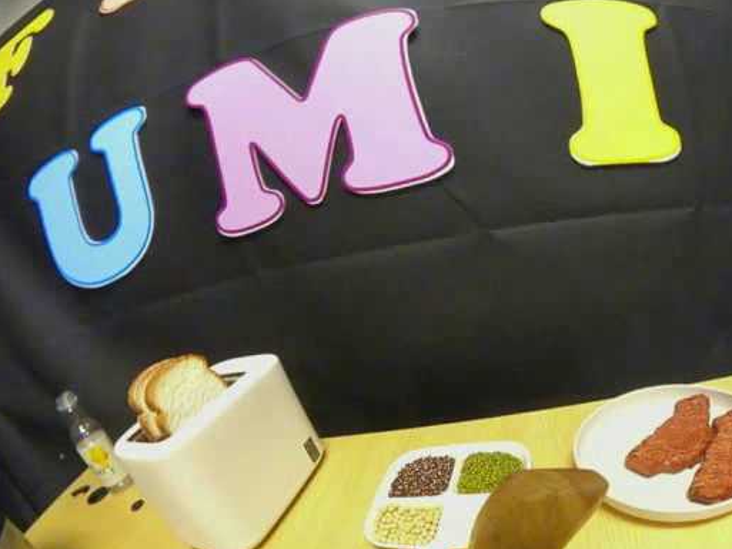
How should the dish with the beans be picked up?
Keep it level so nothing spills.
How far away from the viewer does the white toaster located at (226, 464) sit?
Somewhere near 0.39 m.
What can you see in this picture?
A toaster with bread, a small bottle, a divided dish of beans, a plate of meat, a brown object at the bottom edge, and big colourful letters on a black backdrop.
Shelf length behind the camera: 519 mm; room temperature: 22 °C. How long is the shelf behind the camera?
519 mm
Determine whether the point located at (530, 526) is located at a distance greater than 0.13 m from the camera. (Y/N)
N.
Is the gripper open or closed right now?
I can't tell, because the gripper's jaws aren't clearly visible in this view.
